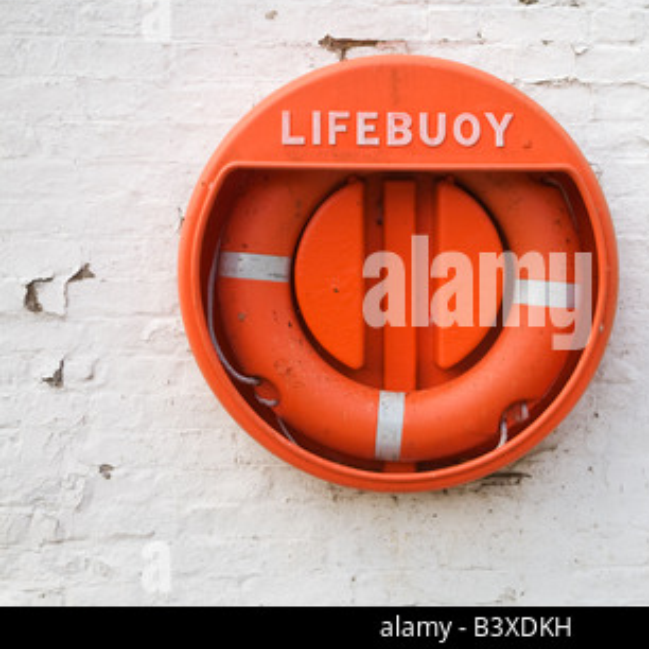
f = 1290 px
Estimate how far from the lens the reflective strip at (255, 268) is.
roughly 2.69 m
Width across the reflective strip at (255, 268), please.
roughly 0.05 m
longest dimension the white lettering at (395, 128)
roughly 0.46 m
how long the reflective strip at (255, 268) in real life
roughly 0.15 m
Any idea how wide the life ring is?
roughly 0.74 m
